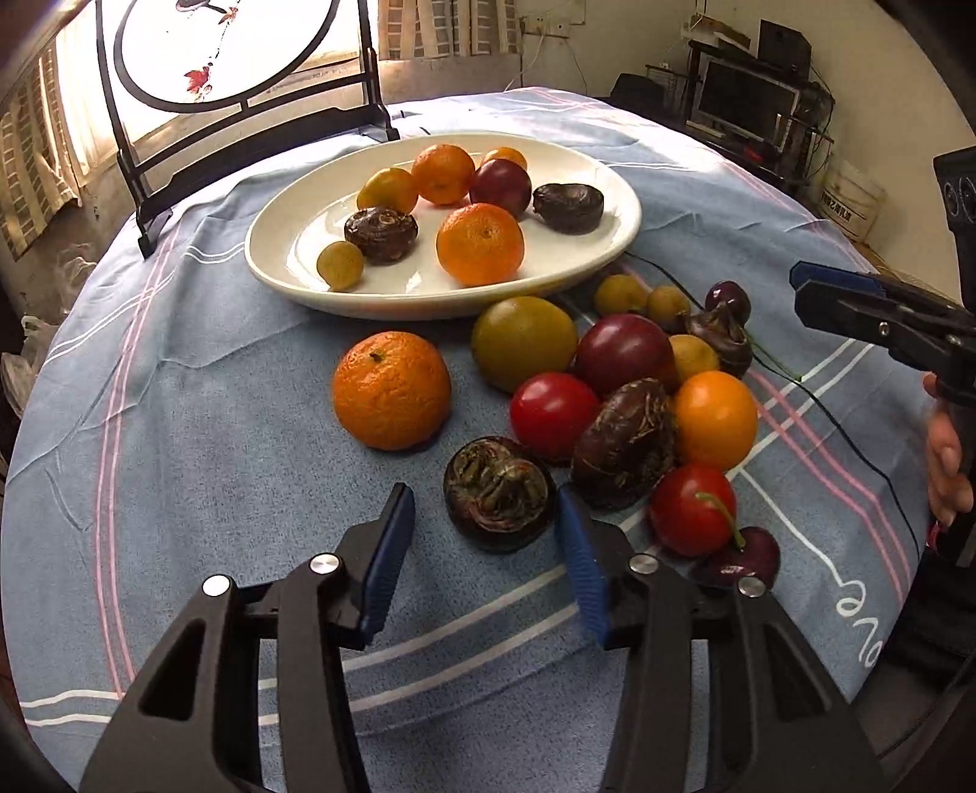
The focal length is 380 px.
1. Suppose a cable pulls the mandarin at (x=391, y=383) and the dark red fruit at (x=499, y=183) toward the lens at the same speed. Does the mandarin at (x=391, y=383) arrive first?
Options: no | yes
yes
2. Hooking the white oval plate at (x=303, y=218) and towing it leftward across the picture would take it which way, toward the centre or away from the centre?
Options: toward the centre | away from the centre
away from the centre
